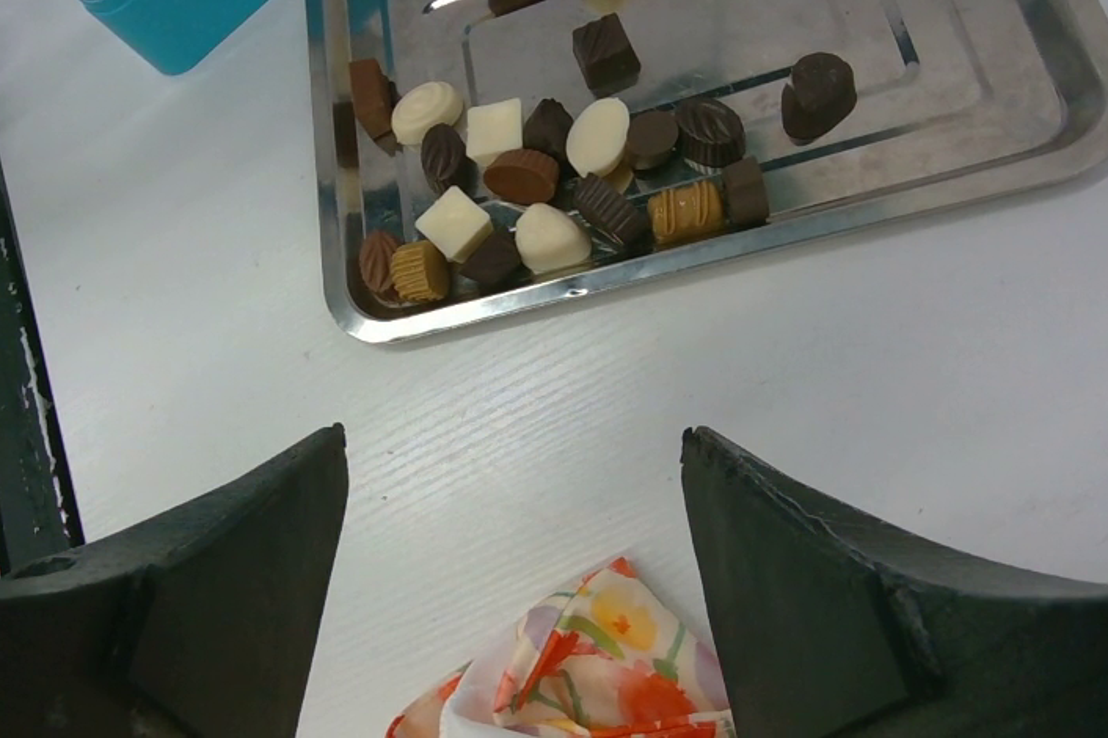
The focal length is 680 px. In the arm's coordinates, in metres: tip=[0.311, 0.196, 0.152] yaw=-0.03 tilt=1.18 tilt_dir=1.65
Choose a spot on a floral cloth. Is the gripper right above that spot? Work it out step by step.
Floral cloth: at (612, 675)
Going straight down, the gripper lands at: (601, 496)
Offset right in the image: about 0.004 m
Offset up in the image: about -0.067 m
Image right, in the arm's axes = (cos(yaw), sin(yaw)) = (cos(-0.03), sin(-0.03)) = (1.000, -0.030)
Image up, in the arm's axes = (-sin(yaw), cos(yaw)) = (0.030, 1.000)
Move = offset right * image right + offset up * image up = 0.004 * (1.000, -0.030) + (-0.067) * (0.030, 1.000) = (0.002, -0.067) m
New position = tip + move = (0.311, 0.196) + (0.002, -0.067) = (0.313, 0.129) m
Length of the move = sqrt(0.002^2 + (-0.067)^2) = 0.067 m
Lined up (within 0.02 m)? 0.067 >= 0.02, so no
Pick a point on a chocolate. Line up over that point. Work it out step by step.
Chocolate: at (710, 121)
Going straight down, the gripper lands at: (601, 496)
Offset right in the image: about 0.055 m
Offset up in the image: about 0.160 m
Image right, in the arm's axes = (cos(yaw), sin(yaw)) = (cos(-0.03), sin(-0.03)) = (1.000, -0.030)
Image up, in the arm's axes = (-sin(yaw), cos(yaw)) = (0.030, 1.000)
Move = offset right * image right + offset up * image up = 0.055 * (1.000, -0.030) + 0.160 * (0.030, 1.000) = (0.060, 0.158) m
New position = tip + move = (0.311, 0.196) + (0.060, 0.158) = (0.371, 0.354) m
Length of the move = sqrt(0.060^2 + 0.158^2) = 0.169 m
Lined up before the move (within 0.02 m)? 0.169 >= 0.02, so no
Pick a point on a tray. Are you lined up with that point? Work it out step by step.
Tray: at (995, 82)
Going straight down, the gripper lands at: (601, 496)
Offset right in the image: about 0.172 m
Offset up in the image: about 0.167 m
Image right, in the arm's axes = (cos(yaw), sin(yaw)) = (cos(-0.03), sin(-0.03)) = (1.000, -0.030)
Image up, in the arm's axes = (-sin(yaw), cos(yaw)) = (0.030, 1.000)
Move = offset right * image right + offset up * image up = 0.172 * (1.000, -0.030) + 0.167 * (0.030, 1.000) = (0.177, 0.162) m
New position = tip + move = (0.311, 0.196) + (0.177, 0.162) = (0.488, 0.358) m
Length of the move = sqrt(0.177^2 + 0.162^2) = 0.240 m
Lined up (within 0.02 m)? 0.240 >= 0.02, so no
